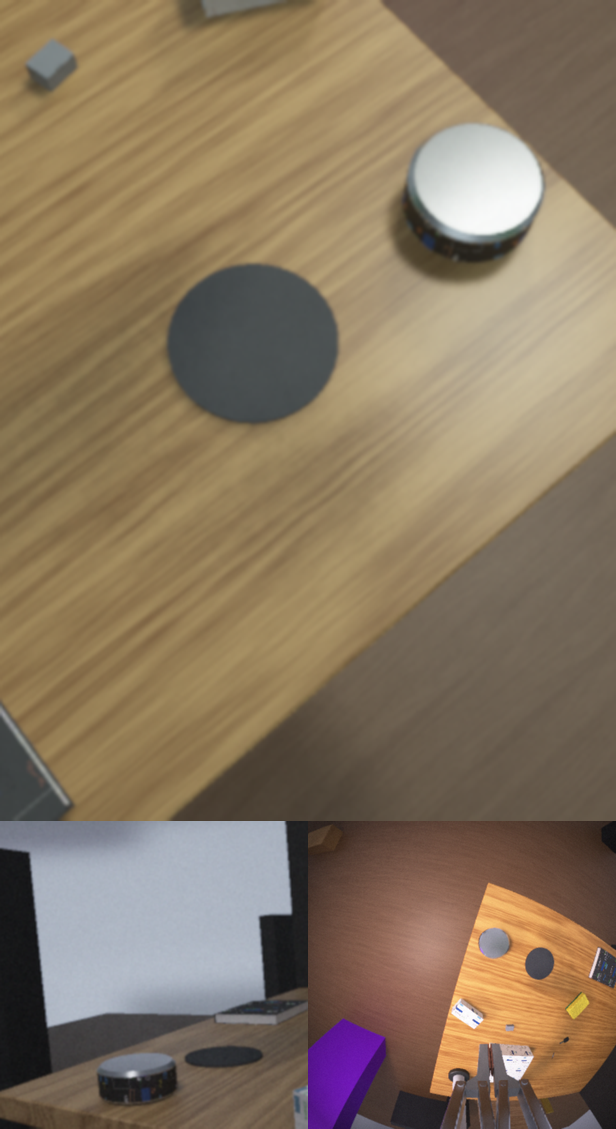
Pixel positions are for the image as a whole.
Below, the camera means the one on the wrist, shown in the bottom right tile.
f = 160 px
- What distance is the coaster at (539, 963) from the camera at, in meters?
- approx. 0.442 m
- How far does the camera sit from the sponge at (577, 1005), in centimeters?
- approx. 45.5 cm
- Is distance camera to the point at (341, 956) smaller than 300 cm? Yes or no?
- yes
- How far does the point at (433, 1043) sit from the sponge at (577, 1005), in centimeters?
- approx. 131.5 cm
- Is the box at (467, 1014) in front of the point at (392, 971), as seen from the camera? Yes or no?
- yes
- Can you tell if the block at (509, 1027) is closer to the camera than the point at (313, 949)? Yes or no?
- yes
